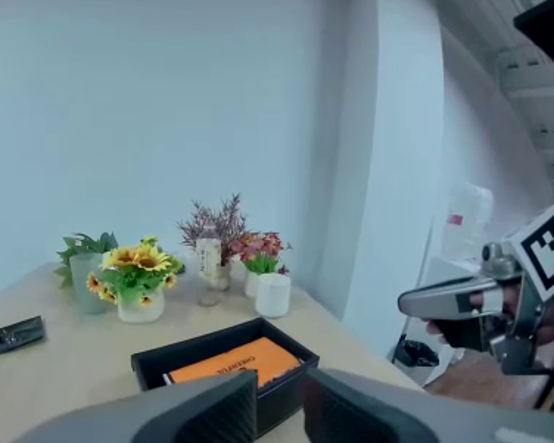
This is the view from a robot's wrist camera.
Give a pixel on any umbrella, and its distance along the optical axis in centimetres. Umbrella not found
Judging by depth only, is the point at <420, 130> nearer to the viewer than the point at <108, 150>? No
